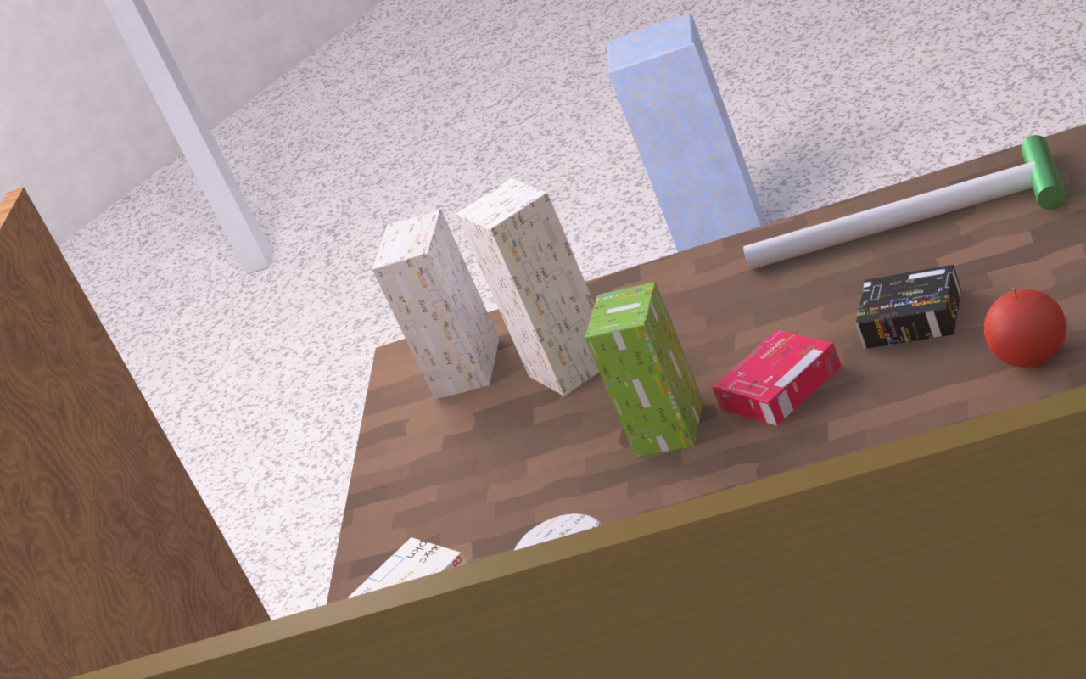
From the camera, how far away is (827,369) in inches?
70.41

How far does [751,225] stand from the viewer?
395.6cm

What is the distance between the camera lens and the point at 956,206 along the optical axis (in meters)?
1.94

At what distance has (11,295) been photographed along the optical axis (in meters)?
1.99

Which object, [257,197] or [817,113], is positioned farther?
[257,197]

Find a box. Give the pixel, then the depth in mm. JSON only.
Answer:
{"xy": [776, 377], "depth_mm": 1773}

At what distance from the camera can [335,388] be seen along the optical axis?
162.61 inches

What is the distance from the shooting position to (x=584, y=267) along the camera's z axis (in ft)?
13.68

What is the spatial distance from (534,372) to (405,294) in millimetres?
150

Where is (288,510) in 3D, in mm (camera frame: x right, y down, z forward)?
(-491, 330, 3788)

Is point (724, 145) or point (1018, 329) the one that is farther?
point (724, 145)

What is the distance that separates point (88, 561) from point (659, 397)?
62.8 cm

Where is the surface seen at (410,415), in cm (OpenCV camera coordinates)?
(-13.6, 7.8, 201.5)

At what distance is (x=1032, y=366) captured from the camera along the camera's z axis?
167.8 centimetres

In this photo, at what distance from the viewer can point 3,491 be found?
73.02 inches

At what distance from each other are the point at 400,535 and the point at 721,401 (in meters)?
0.33

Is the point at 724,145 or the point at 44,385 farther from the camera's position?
the point at 724,145

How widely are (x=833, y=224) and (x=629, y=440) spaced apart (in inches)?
13.71
